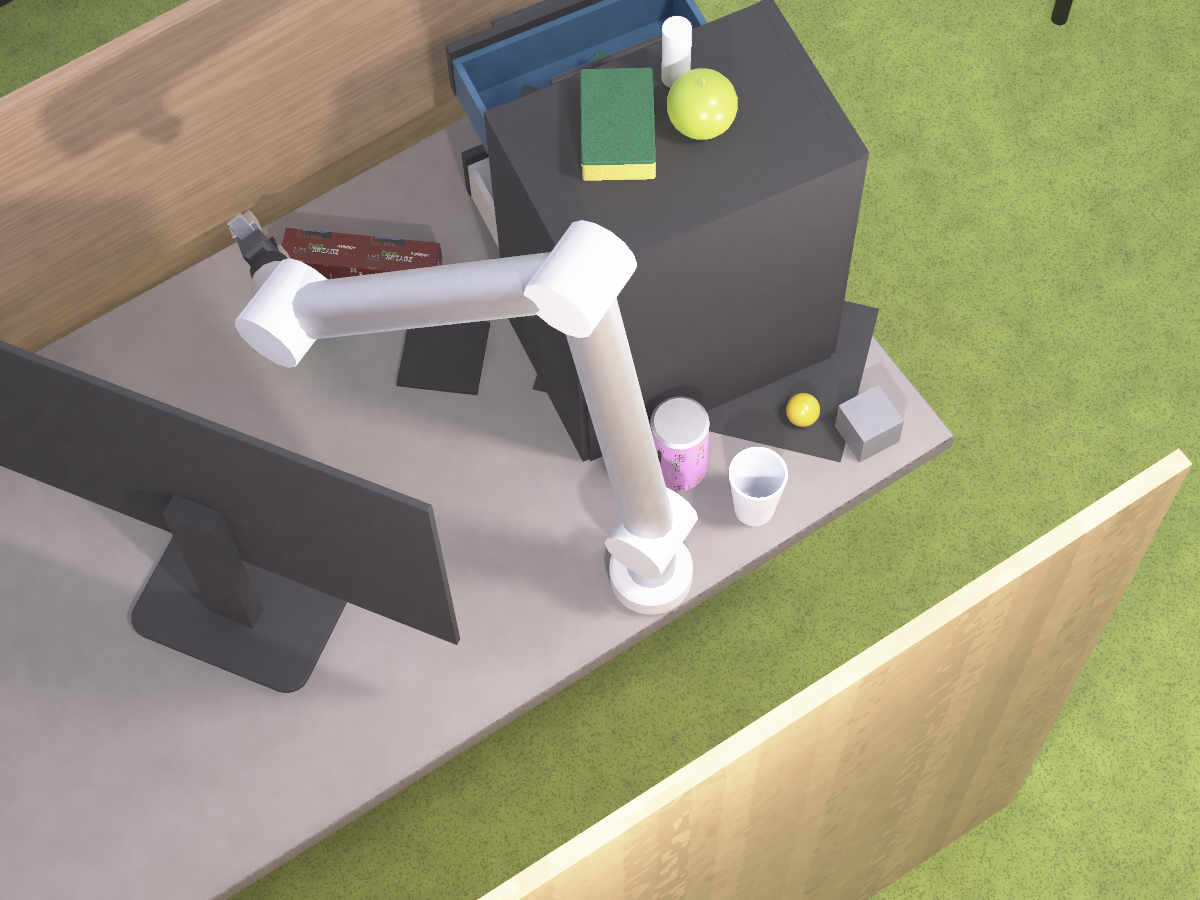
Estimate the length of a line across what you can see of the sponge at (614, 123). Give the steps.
True size: about 7.4 cm
Opposite edges: (581, 124), (654, 123)
Size in pixels = sqrt((654 - 581)^2 + (124 - 123)^2) = 73 px
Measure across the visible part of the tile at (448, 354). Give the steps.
True size: about 9.8 cm
Opposite edges: (403, 349), (483, 358)
Size in pixels = sqrt((483 - 403)^2 + (358 - 349)^2) = 81 px
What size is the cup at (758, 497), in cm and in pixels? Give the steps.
True size: about 9.3 cm
Opposite edges: (758, 447), (758, 525)
Size in pixels = 525 - 447 = 78 px
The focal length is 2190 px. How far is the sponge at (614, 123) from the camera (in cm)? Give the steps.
Depth = focal length * true size / size in pixels = 2190 * 7.4 / 73 = 222.0 cm
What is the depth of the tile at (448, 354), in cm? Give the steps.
Depth = focal length * true size / size in pixels = 2190 * 9.8 / 81 = 265.0 cm
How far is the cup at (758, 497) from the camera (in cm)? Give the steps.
Depth = focal length * true size / size in pixels = 2190 * 9.3 / 78 = 261.1 cm
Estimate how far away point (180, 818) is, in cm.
238.4
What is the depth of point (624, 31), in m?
2.542
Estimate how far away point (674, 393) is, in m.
2.504
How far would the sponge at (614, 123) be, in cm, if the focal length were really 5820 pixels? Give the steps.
Depth = focal length * true size / size in pixels = 5820 * 7.4 / 73 = 590.0 cm
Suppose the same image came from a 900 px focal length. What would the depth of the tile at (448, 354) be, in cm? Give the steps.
Depth = focal length * true size / size in pixels = 900 * 9.8 / 81 = 108.9 cm
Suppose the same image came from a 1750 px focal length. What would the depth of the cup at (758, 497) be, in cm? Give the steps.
Depth = focal length * true size / size in pixels = 1750 * 9.3 / 78 = 208.7 cm
